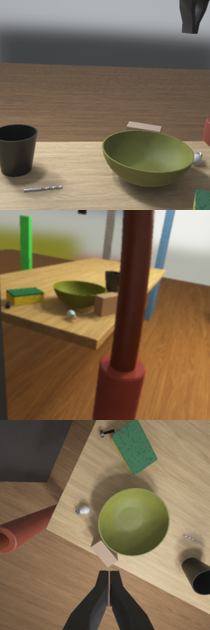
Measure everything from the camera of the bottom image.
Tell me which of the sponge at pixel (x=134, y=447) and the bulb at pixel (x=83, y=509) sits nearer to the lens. The sponge, I think.
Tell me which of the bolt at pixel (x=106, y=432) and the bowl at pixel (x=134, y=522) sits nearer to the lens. The bolt, I think.
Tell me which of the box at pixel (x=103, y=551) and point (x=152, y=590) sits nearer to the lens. The box at pixel (x=103, y=551), I think.
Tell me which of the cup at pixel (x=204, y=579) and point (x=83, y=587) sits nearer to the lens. The cup at pixel (x=204, y=579), I think.
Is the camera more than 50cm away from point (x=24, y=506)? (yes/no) yes
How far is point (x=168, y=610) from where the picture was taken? Maybe 1.291m.
